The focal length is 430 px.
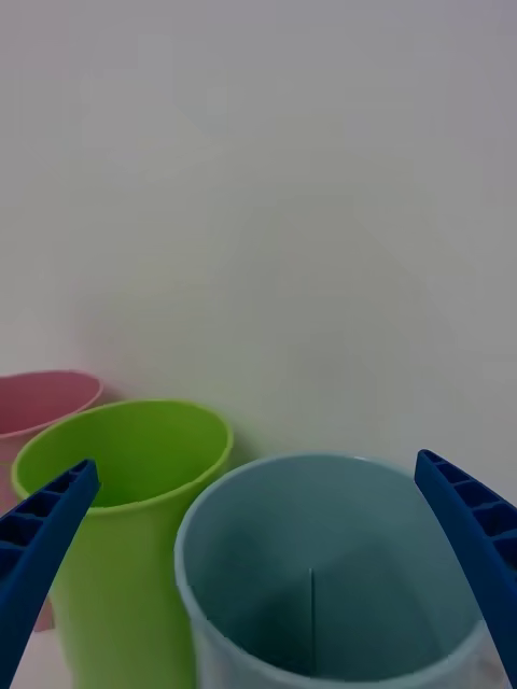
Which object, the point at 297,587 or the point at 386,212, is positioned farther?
the point at 297,587

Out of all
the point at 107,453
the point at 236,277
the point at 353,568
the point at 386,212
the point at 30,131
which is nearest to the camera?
the point at 386,212

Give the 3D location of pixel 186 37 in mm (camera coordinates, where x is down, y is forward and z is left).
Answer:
(-238, 320, 51)

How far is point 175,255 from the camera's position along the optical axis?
386 millimetres

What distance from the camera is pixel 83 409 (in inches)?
15.63

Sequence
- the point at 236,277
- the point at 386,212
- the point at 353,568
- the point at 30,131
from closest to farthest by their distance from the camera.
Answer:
1. the point at 386,212
2. the point at 353,568
3. the point at 236,277
4. the point at 30,131

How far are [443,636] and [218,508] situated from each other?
5.90 inches

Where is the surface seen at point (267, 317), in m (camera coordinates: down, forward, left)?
(-0.025, 0.351, -0.011)

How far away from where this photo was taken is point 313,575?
325mm

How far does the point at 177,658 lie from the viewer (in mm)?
314

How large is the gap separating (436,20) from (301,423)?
288mm

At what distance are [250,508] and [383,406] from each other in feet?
0.40

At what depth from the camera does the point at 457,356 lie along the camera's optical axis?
0.914 feet

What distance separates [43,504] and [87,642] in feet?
0.84

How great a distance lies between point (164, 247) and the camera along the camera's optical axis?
15.35 inches

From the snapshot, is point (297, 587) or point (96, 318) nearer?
point (297, 587)

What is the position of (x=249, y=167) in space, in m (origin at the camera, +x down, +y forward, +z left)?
(-0.138, 0.322, 0.004)

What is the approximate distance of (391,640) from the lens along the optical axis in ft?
0.95

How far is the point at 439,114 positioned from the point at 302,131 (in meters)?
0.09

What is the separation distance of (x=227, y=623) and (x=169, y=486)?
14.8 cm

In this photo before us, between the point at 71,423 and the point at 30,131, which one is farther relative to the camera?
the point at 30,131

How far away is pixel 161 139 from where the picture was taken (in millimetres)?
358

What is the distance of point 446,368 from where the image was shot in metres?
0.28
